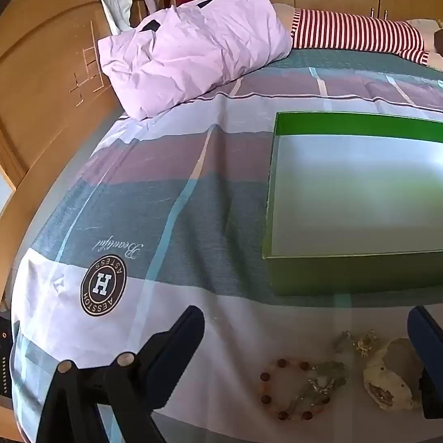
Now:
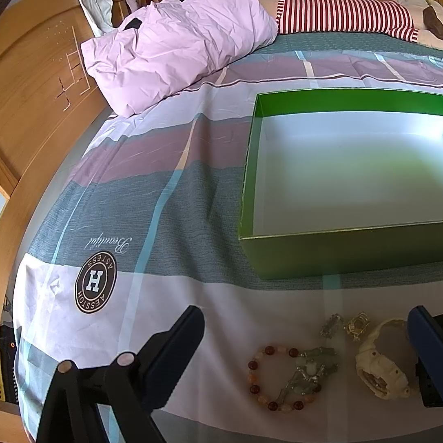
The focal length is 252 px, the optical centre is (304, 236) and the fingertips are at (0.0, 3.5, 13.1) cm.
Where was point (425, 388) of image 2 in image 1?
[427, 402]
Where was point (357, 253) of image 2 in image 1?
[370, 276]
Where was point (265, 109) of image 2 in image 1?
[284, 128]
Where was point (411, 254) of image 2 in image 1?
[418, 278]
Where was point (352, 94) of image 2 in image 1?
[368, 119]
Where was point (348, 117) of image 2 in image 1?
[362, 141]
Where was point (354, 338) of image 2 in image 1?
[362, 354]
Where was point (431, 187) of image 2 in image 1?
[436, 213]
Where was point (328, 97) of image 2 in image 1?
[345, 121]
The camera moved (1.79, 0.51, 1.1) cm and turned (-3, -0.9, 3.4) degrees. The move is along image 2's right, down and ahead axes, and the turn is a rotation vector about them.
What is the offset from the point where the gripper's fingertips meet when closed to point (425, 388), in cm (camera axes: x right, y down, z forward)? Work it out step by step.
Same point in image 1: (427, 402)
Lens distortion: too large to triangulate
Estimated depth ≈ 14.6 cm
Right of the camera ≈ 9.0 cm
Down from the camera ≈ 11.3 cm
Offset = (right, down, depth) - fingertips = (9.0, 11.3, 14.6) - (0.0, 3.5, 13.1) = (9.0, 7.8, 1.5) cm
Would the fingertips close on that exact spot? no
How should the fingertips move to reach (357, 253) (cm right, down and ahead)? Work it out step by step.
Same point in image 1: (370, 276)
Lens distortion: small
Without the rotation = (370, 276) rotated by (3, 0.9, -3.4) degrees = (376, 259)
Parallax in x = 376 - 357 = 19 px
Pixels from centre = 376 - 304 = 72 px
Depth = (focal length · move right - pixels from centre · move ahead) / parallax = (252 · 1.79 - 72 · 1.1) / 19 = (451.08 - 79.2) / 19 = 371.88 / 19 = 19.6 cm
Right of the camera = (x - centre x) · depth / focal length = (357 - 304) · 19.6 / 252 = 4.1 cm
Down from the camera = (y - centre y) · depth / focal length = (253 - 236) · 19.6 / 252 = 1.3 cm
Offset = (right, down, depth) - fingertips = (4.1, 1.3, 19.6) - (0.0, 3.5, 13.1) = (4.1, -2.2, 6.5) cm
Would the fingertips close on that exact spot? no
